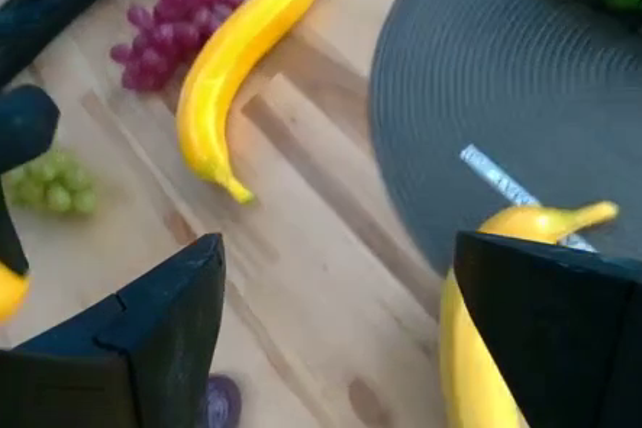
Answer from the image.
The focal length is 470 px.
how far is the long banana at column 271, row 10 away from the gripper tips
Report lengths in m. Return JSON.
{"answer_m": 0.293}

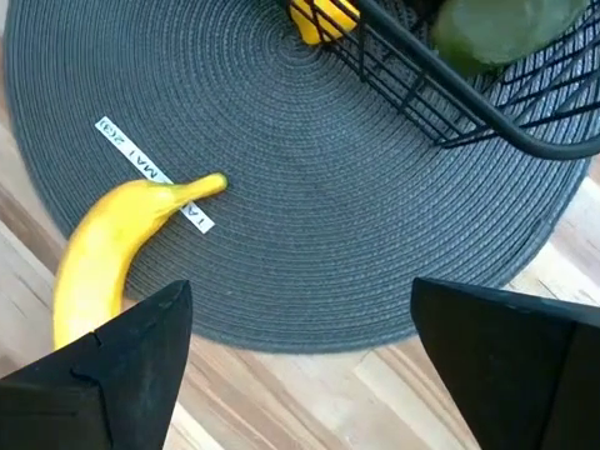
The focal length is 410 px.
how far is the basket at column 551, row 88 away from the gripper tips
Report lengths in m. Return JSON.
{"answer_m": 0.223}

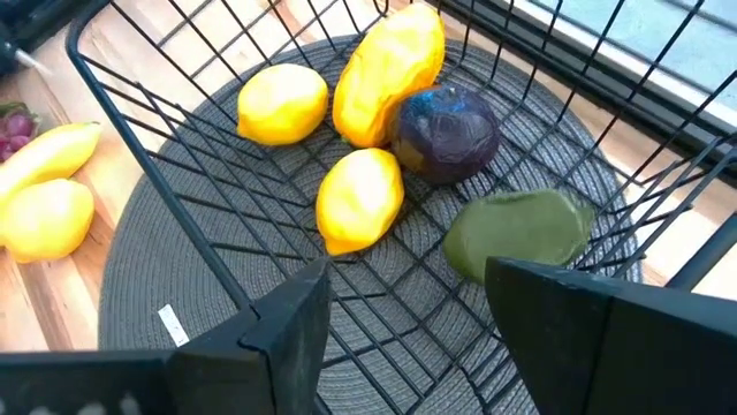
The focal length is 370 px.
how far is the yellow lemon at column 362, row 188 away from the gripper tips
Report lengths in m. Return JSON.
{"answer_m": 0.115}

